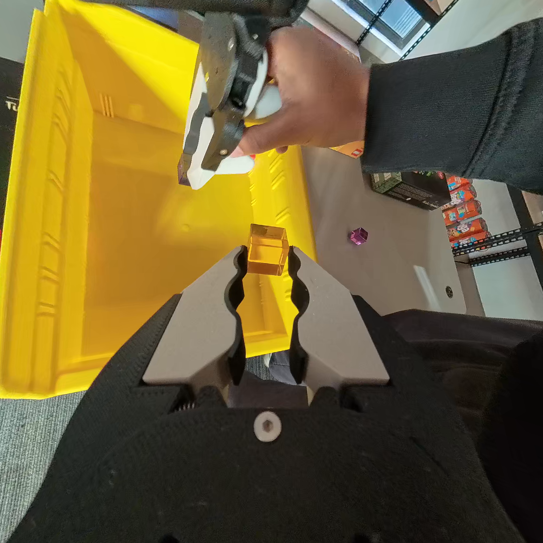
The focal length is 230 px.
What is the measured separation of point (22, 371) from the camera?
0.415ft

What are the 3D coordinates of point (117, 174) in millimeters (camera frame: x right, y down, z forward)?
(-168, -105, 248)

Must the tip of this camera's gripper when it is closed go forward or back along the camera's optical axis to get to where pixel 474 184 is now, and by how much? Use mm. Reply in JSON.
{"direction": "forward", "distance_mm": 1948}

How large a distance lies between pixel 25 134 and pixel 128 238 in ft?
0.369

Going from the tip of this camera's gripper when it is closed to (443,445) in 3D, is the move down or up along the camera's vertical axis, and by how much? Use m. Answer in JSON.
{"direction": "down", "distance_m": 0.053}

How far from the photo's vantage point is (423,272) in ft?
2.005

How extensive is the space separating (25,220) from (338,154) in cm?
57.6

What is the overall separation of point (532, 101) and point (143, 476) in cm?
25.4

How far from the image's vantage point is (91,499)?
0.040m

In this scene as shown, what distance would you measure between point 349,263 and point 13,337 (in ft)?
1.554

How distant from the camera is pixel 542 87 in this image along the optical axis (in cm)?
13.7

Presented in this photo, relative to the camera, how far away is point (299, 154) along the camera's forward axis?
0.819 feet

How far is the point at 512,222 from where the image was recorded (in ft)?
6.111

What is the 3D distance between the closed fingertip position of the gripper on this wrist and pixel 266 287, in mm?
140

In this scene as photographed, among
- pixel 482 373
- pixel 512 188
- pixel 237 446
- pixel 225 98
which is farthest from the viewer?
pixel 512 188

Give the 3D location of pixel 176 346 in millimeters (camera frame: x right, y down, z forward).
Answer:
(-30, 24, 72)

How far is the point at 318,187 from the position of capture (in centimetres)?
49.2

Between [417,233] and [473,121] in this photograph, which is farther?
[417,233]

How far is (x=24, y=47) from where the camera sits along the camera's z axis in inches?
11.34

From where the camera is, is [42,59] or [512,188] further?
[512,188]

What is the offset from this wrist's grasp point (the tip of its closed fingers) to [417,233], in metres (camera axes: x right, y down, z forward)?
(0.412, -0.093, 0.488)

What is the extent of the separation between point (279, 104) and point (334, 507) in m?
0.219

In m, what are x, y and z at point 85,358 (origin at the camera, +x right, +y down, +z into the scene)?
(-0.163, 0.076, 0.199)

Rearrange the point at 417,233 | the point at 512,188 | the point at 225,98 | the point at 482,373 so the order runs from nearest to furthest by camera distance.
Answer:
the point at 225,98
the point at 482,373
the point at 417,233
the point at 512,188

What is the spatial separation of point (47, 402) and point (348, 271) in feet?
3.174

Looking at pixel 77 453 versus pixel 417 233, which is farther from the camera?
pixel 417 233

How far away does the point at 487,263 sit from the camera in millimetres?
2003
